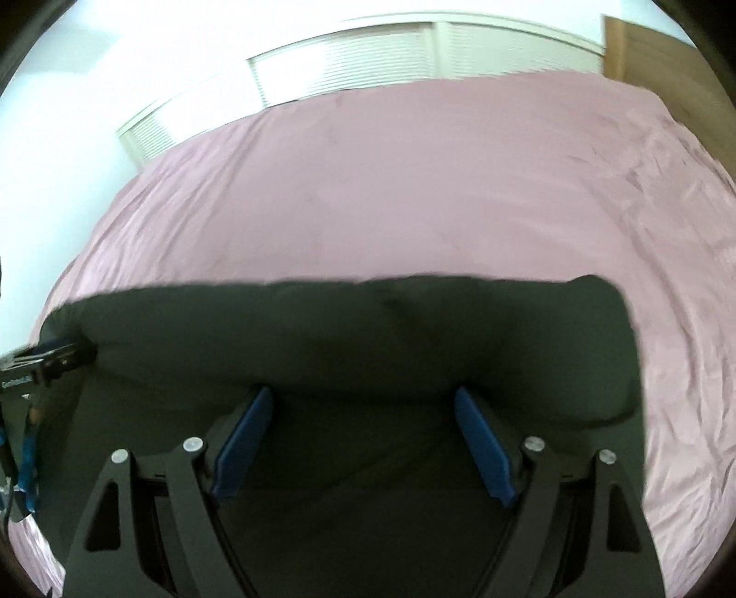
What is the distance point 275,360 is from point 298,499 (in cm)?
6.3

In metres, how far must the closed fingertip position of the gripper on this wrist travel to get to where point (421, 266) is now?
0.17

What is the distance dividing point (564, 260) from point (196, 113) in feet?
4.50

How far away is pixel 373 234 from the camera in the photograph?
0.30 meters

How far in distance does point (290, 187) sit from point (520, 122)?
0.43 meters

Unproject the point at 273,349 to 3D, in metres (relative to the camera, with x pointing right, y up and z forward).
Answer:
(-0.040, -0.017, 0.119)

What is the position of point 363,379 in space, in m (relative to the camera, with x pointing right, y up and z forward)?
(-0.001, -0.029, 0.117)

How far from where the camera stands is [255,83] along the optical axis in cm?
76.9

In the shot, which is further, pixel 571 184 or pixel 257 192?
pixel 257 192

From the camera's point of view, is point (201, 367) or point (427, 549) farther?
point (201, 367)

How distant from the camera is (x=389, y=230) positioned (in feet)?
0.99

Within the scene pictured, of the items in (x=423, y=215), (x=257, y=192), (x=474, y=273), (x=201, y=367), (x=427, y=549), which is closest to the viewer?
(x=427, y=549)

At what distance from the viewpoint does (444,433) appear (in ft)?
0.36

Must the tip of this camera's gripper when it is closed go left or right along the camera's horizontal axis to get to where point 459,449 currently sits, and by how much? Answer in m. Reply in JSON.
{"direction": "right", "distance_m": 0.039}

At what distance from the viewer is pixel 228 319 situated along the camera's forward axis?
4.90 inches

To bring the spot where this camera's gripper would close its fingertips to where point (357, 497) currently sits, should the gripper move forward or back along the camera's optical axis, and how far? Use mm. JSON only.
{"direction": "back", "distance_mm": 30}

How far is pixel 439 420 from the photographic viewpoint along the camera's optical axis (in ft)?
0.37

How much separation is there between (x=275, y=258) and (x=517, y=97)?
0.61 metres

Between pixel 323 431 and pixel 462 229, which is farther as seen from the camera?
pixel 462 229

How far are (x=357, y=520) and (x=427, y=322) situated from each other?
90 millimetres

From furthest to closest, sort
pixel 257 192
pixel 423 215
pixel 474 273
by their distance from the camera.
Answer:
pixel 257 192 → pixel 423 215 → pixel 474 273

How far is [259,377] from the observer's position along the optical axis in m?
0.12

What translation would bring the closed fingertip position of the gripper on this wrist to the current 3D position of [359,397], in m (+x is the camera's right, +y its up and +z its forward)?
(-0.004, -0.001, -0.011)

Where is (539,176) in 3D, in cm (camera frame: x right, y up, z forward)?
(23.6, 18.0, 29.9)

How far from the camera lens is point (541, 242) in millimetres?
251

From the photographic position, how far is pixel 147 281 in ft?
1.11
